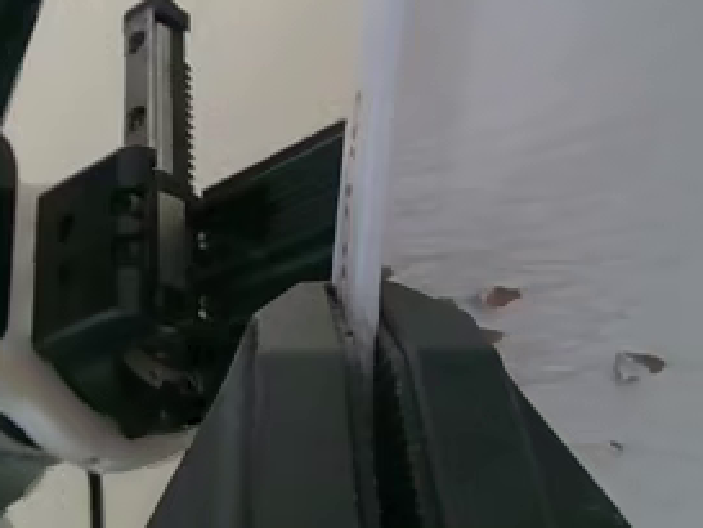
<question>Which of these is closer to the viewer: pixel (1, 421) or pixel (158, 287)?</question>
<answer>pixel (158, 287)</answer>
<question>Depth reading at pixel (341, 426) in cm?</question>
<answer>7.1</answer>
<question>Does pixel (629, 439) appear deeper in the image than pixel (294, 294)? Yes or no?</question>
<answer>yes</answer>
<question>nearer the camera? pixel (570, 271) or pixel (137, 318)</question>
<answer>pixel (570, 271)</answer>
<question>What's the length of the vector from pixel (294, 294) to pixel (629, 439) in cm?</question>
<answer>5.1</answer>
